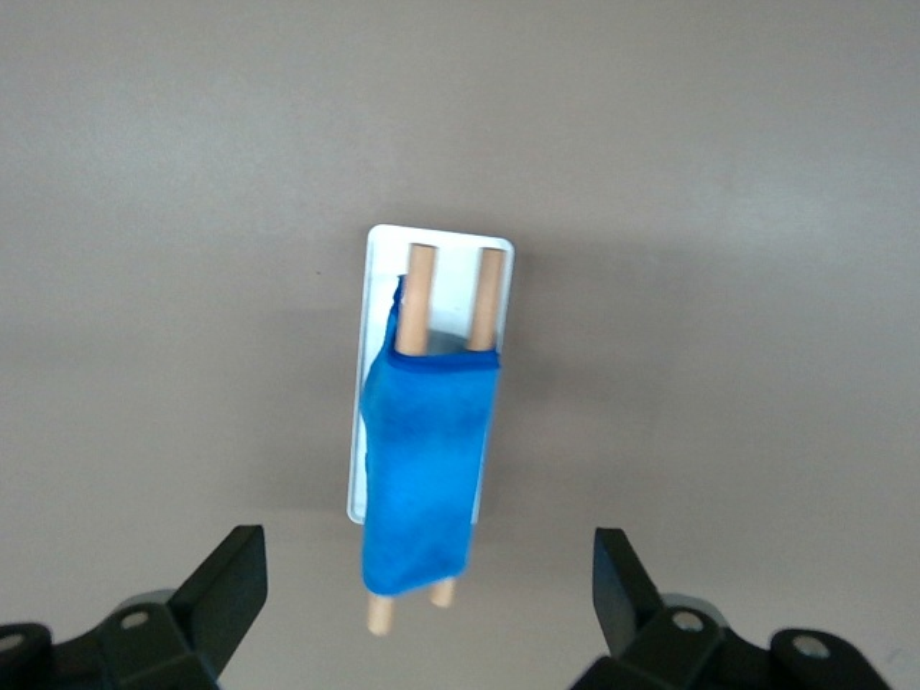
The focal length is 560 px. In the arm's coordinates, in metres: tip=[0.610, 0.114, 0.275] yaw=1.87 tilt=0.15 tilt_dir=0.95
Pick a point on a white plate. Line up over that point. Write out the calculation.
White plate: pixel (388, 240)
Going straight down, the gripper lands at: (421, 411)
Error right in the image ≈ -0.019 m
Error up in the image ≈ 0.092 m
Image right, in the arm's axes = (cos(yaw), sin(yaw)) = (cos(1.87), sin(1.87)) = (-0.295, 0.956)
Image up, in the arm's axes = (-sin(yaw), cos(yaw)) = (-0.956, -0.295)
Move = error right * image right + error up * image up = -0.019 * (-0.295, 0.956) + 0.092 * (-0.956, -0.295) = (-0.082, -0.045) m
Target = tip + move = (0.610, 0.114) + (-0.082, -0.045) = (0.528, 0.069) m
Length of the move = sqrt((-0.082)^2 + (-0.045)^2) = 0.094 m
Lined up already (within 0.02 m)? 0.094 >= 0.02, so no
